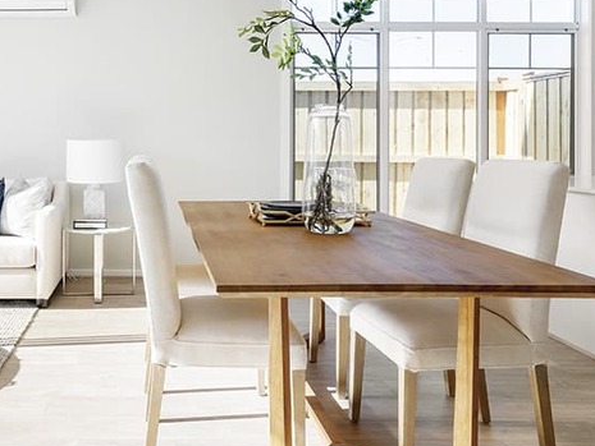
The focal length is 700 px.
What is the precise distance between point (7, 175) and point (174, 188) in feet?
4.46

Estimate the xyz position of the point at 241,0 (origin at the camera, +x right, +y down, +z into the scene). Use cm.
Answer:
(-44, -178, 549)

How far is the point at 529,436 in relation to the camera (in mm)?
2862

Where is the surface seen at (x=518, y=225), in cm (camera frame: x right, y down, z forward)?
(74, 0, 264)

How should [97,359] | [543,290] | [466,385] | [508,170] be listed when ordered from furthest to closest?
[97,359] > [508,170] > [466,385] > [543,290]

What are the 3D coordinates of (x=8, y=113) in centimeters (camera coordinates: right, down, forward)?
(-230, -87, 526)

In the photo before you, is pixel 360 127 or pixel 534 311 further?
pixel 360 127

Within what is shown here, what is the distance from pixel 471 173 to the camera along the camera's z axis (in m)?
3.14

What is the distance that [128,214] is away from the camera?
5.50 m

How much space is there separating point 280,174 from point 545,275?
387 centimetres

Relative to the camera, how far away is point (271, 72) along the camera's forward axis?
561 centimetres

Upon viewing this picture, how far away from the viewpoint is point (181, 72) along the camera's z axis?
5476 millimetres

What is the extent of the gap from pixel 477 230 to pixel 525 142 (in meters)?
3.46

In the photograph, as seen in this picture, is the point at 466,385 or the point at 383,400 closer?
the point at 466,385

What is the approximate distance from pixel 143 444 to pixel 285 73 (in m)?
3.66

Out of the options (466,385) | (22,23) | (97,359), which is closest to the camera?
(466,385)

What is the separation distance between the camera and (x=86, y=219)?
4977 mm

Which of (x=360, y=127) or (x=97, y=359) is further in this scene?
(x=360, y=127)

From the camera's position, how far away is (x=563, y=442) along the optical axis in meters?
2.86

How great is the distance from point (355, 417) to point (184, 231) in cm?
305

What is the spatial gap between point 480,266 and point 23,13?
4371mm

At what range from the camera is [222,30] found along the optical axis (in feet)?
18.0

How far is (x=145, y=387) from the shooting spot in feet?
10.1
